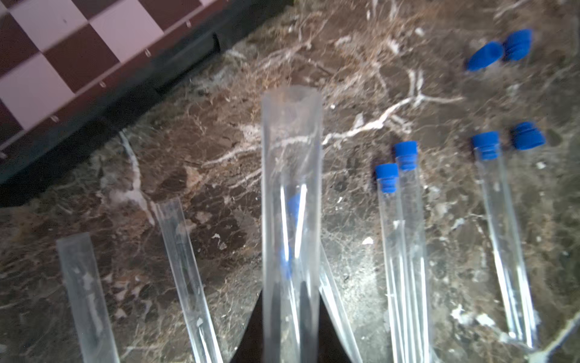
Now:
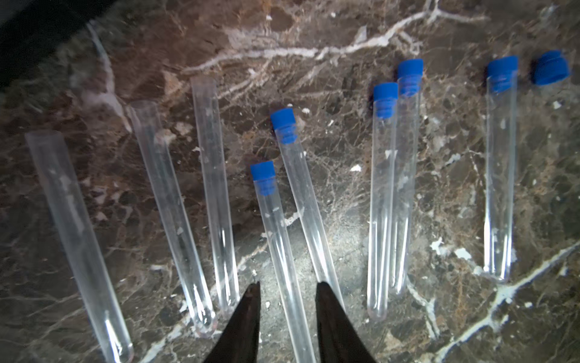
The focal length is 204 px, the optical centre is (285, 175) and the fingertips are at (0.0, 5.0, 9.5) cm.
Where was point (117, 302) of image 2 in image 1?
out of view
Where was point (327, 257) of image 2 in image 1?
[349, 338]
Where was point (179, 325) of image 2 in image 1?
out of view
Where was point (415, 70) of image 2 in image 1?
[410, 150]
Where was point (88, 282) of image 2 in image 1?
out of view
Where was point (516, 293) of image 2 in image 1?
[548, 360]
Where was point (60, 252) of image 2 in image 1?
[76, 357]
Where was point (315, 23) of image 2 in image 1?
[318, 115]
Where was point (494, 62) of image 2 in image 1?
[478, 136]
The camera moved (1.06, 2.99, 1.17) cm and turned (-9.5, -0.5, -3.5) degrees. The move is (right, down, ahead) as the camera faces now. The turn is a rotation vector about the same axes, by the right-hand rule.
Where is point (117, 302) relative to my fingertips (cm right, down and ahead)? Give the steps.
Match in image 1: out of view, so can't triangulate
Depth by eye ≈ 13.8 cm
Right of the camera ≈ -11.4 cm
Down from the camera ≈ 8.0 cm
From the fingertips = (right, down, depth) − fingertips = (-11.4, 8.0, 13.8) − (0.0, 5.0, 9.5) = (-11.4, 3.0, 4.3) cm
Between the fingers? no
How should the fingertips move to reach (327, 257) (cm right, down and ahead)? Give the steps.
Match in image 1: (349, 338)
Lens distortion: small, but non-square pixels can throw off triangulation
Depth by eye ≈ 15.2 cm
Right of the camera ≈ 3.1 cm
Down from the camera ≈ 5.7 cm
From the fingertips = (right, down, depth) − fingertips = (3.1, 5.7, 15.2) − (0.0, 5.0, 9.5) = (3.1, 0.7, 5.7) cm
Between the fingers? no
